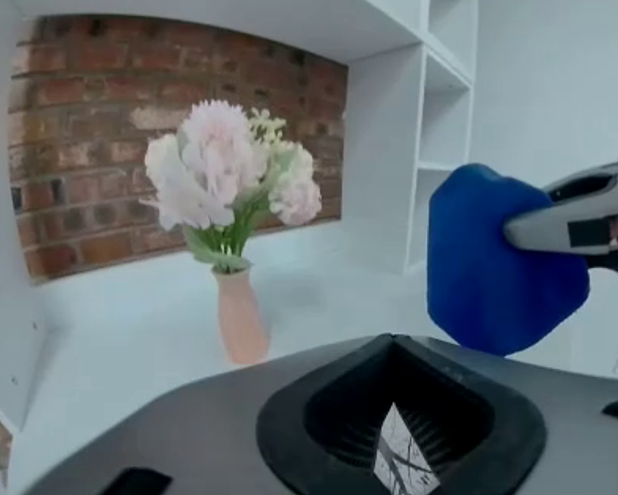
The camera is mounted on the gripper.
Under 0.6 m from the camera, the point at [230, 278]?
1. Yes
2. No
1. Yes
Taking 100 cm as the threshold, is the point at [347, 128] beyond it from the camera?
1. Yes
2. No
2. No
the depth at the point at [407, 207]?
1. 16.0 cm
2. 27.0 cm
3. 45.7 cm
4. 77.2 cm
3. 45.7 cm
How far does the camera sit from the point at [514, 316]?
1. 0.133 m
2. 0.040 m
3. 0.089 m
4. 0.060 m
1. 0.133 m
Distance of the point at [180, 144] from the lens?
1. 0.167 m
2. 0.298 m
1. 0.167 m
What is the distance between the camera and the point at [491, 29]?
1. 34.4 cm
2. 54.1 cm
2. 54.1 cm
